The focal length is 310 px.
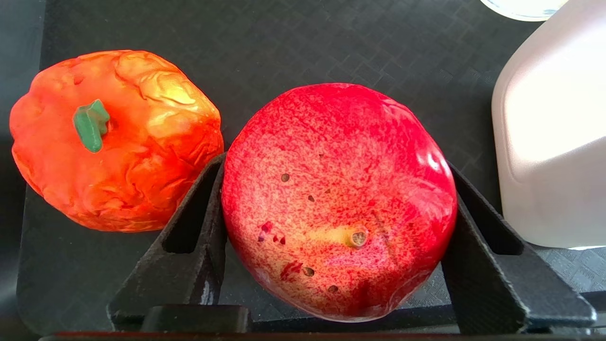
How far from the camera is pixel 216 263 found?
0.275 ft

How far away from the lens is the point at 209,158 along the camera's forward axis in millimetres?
120

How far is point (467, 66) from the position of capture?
164 mm

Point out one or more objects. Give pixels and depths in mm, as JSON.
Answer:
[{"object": "white jug", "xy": [554, 142], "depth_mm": 126}, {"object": "orange-red fruit", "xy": [116, 142], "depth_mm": 104}, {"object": "glossy red fruit", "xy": [338, 199], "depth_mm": 73}, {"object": "black mat", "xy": [283, 47], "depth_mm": 173}]

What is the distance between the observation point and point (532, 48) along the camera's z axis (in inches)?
4.91

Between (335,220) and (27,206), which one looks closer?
(335,220)

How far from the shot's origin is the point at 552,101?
0.411 feet

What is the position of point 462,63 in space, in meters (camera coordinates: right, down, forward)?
(0.085, -0.058, 0.165)

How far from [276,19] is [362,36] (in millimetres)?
50

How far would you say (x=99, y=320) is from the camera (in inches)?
5.80

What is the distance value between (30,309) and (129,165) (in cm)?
11.2

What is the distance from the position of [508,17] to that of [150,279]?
0.209 metres

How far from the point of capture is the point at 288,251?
7.7 centimetres

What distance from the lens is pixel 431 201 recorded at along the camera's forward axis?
0.248 feet

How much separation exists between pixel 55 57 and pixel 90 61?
96mm

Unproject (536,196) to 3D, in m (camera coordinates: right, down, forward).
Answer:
(0.094, 0.010, 0.124)

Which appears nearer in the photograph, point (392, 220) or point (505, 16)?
point (392, 220)
